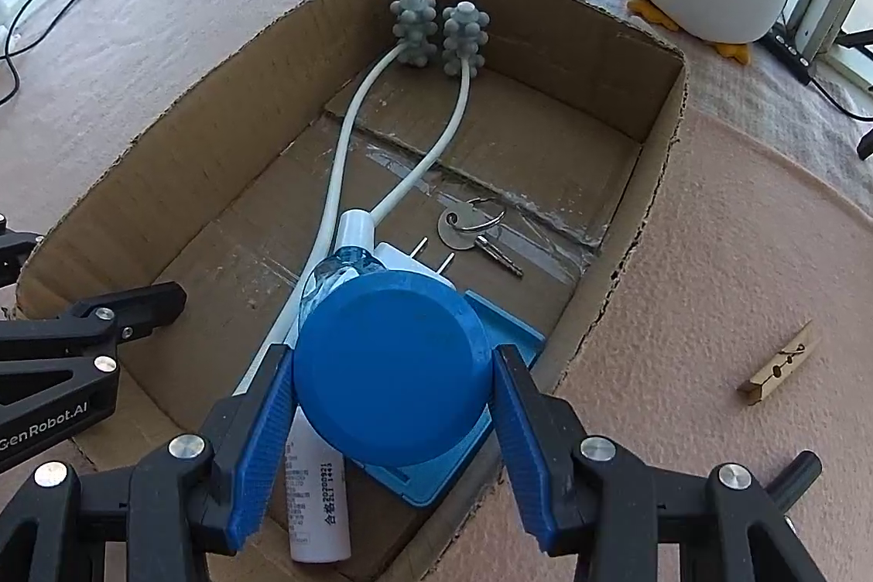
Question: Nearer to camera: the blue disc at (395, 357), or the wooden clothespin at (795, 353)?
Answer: the blue disc

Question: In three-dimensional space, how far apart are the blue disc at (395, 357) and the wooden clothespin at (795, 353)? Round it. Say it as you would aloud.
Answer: nineteen centimetres

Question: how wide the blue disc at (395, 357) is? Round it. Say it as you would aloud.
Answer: five centimetres

